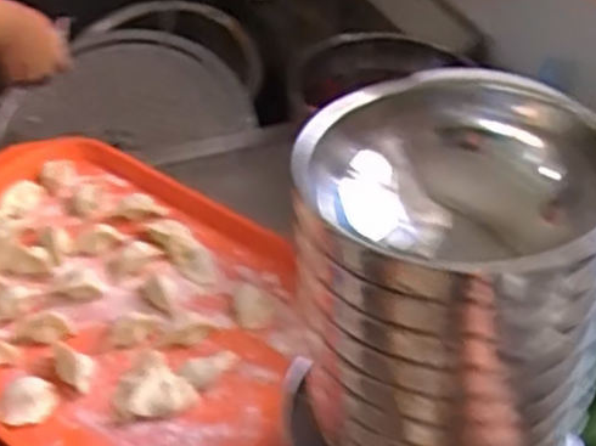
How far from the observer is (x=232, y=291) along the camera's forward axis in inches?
29.22

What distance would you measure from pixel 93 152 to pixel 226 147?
0.161 metres

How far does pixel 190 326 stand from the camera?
684 mm

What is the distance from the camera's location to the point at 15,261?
2.408ft

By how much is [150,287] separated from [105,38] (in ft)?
1.985

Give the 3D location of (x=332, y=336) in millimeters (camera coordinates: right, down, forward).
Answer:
(17, 58, 443)

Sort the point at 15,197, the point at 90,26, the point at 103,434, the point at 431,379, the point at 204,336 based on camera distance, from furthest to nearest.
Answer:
the point at 90,26 > the point at 15,197 > the point at 204,336 > the point at 103,434 > the point at 431,379

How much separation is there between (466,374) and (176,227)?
0.445m

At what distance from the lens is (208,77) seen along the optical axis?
1.176 meters

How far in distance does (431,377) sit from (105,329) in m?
0.364

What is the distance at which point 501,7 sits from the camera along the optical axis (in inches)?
36.99

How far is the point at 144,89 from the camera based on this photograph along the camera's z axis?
1.141 meters

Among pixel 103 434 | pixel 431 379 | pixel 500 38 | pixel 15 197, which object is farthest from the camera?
pixel 500 38

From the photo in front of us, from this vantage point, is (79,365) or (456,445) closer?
(456,445)

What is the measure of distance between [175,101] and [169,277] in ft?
1.482

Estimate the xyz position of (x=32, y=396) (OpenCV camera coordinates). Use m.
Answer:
(-0.200, 0.131, 0.628)

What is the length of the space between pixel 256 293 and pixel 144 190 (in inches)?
7.13

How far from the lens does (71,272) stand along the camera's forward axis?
73.2 centimetres

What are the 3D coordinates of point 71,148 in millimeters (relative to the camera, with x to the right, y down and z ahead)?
(-231, -76, 851)

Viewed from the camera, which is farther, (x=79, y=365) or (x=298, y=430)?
(x=79, y=365)

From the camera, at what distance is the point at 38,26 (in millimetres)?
891

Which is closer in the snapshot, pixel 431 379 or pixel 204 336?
pixel 431 379

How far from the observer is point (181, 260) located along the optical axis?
0.761 m
